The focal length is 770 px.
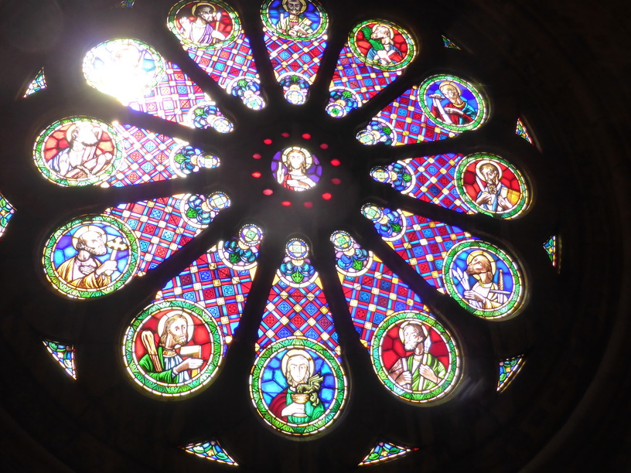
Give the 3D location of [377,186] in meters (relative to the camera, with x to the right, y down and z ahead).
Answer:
(0.60, -0.49, 7.45)

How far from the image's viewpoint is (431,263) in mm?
7223

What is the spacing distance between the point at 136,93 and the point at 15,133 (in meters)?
1.29

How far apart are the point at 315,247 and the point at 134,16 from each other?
3041 millimetres

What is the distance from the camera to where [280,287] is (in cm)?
685

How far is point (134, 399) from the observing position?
19.7 ft

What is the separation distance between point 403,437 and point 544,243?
2.48 metres

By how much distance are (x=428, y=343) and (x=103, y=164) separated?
3.38 metres

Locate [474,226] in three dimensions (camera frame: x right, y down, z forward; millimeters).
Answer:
(1517, -101, 7361)

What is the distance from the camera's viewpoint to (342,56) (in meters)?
8.22

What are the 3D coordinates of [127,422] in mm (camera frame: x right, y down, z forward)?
(-1454, 1436, 5899)

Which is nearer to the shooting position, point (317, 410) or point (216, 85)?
point (317, 410)

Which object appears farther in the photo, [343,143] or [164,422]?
[343,143]

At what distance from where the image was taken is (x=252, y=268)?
689cm

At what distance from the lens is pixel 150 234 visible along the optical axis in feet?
22.4

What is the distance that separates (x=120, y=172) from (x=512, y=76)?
4230 millimetres

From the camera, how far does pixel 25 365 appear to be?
586 cm

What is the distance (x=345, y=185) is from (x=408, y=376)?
1.95m

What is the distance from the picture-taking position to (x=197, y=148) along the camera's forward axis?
24.3ft

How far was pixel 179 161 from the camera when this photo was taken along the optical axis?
286 inches

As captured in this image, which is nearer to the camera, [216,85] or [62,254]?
[62,254]
